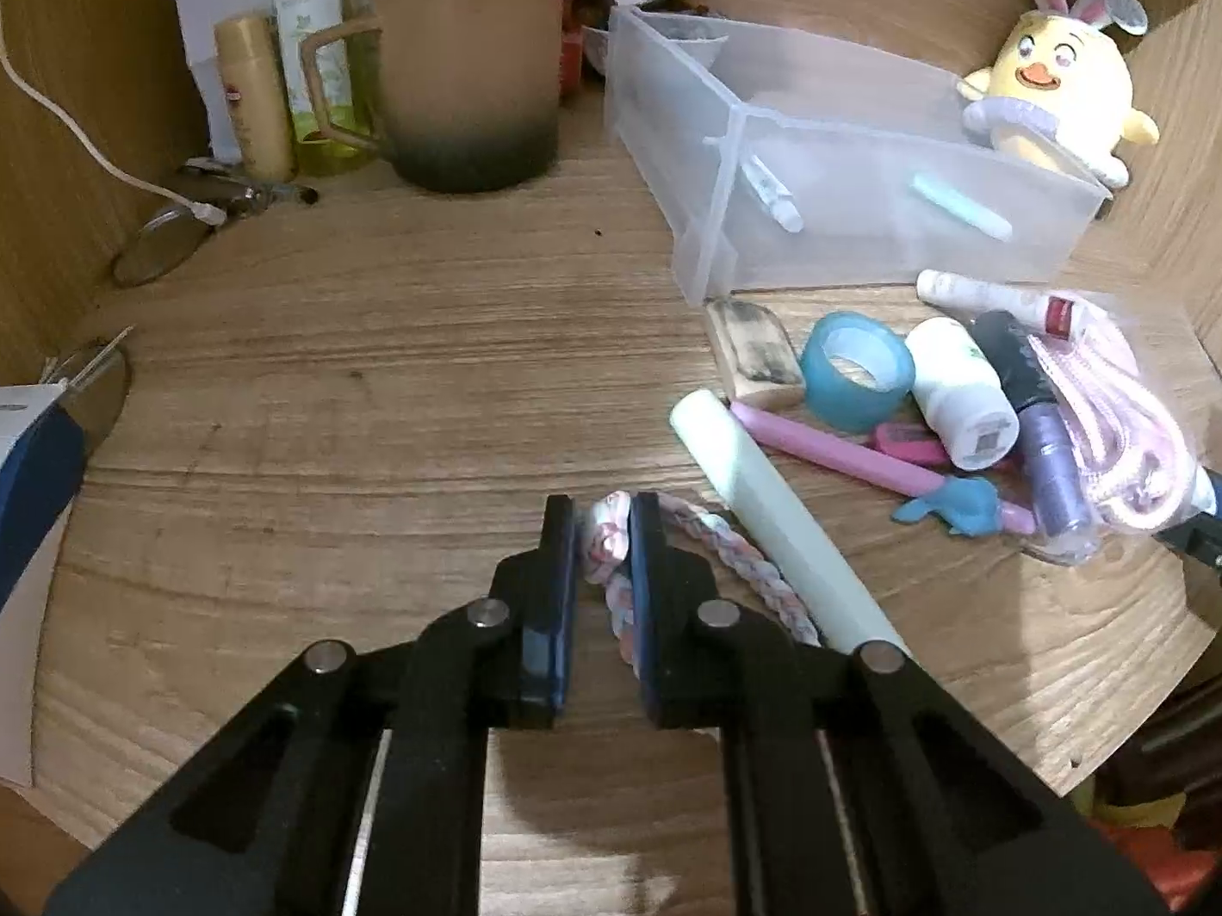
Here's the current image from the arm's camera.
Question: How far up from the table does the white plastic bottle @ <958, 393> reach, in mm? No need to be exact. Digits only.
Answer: 33

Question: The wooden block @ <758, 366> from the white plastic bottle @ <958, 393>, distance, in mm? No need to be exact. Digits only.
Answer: 64

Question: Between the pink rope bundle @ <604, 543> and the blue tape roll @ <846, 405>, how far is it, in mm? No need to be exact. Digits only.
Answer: 88

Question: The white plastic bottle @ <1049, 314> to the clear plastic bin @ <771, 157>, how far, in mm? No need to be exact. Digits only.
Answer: 119

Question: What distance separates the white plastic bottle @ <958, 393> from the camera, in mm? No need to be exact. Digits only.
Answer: 134

